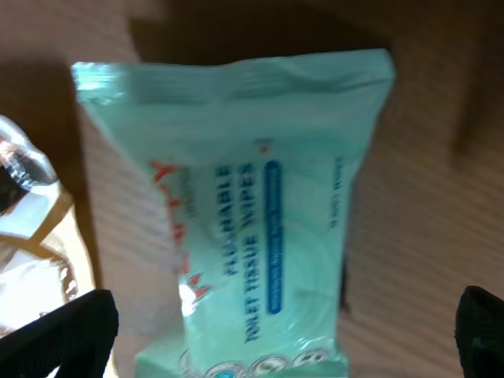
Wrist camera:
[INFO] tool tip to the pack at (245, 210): 2.9 centimeters
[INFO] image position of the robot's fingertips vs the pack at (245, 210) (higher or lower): lower
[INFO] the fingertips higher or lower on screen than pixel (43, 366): higher
